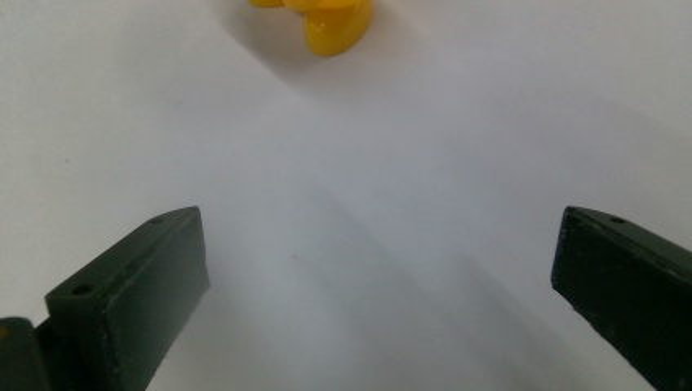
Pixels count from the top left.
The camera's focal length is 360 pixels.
(1) does the surface at [319, 178] sit closer to the lens than the surface at [273, 46] does
(yes/no)
Solution: yes
(2) As seen in the photo, which lies farther from the camera: the surface at [188, 124] or the surface at [423, 186]?
Solution: The surface at [188, 124] is farther.
(3) Find the depth of the surface at [536, 320].
Solution: It's about 4.8in away.
(4) I'd like the distance from the camera to the surface at [560, 43].
Solution: I'd say 6.8in.
(5) Checking: how far is the surface at [624, 93] from the surface at [536, 320]?
Solution: The distance is about 4.4in.
(6) Taking 4in as the threshold, is the surface at [624, 93] beyond it from the camera? (yes/no)
Solution: yes
(7) Report the point-to-point distance between the surface at [319, 178] and the surface at [273, 46].
Solution: Straight line: 3.6in.
